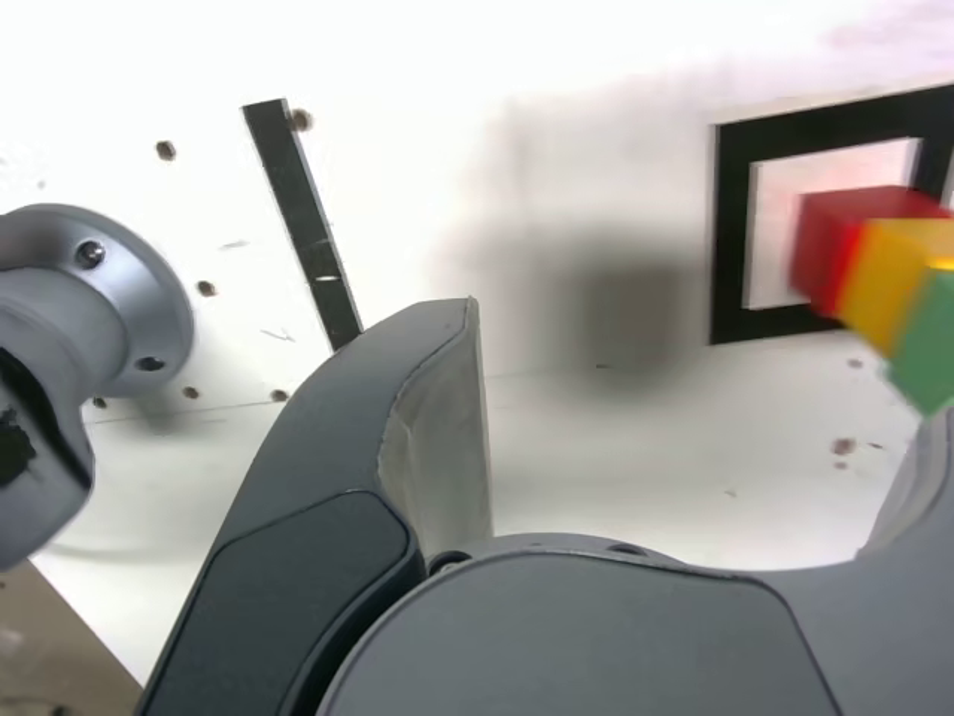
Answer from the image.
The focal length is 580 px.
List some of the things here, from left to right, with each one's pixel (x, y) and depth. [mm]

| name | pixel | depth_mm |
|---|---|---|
| red block | [829, 225] | 227 |
| yellow block | [895, 257] | 198 |
| green block | [921, 369] | 187 |

